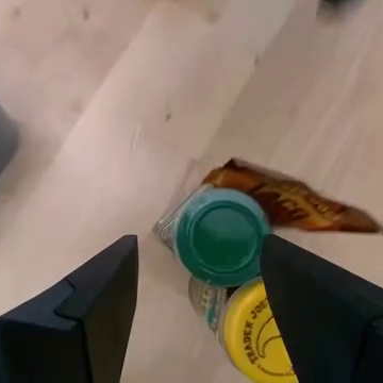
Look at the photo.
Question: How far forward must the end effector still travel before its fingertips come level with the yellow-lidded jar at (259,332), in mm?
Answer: roughly 25 millimeters

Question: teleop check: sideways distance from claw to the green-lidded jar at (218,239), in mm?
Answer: right by 13 millimeters

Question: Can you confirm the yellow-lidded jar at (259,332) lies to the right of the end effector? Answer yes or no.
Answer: yes

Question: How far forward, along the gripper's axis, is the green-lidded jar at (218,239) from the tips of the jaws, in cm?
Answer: roughly 4 centimeters

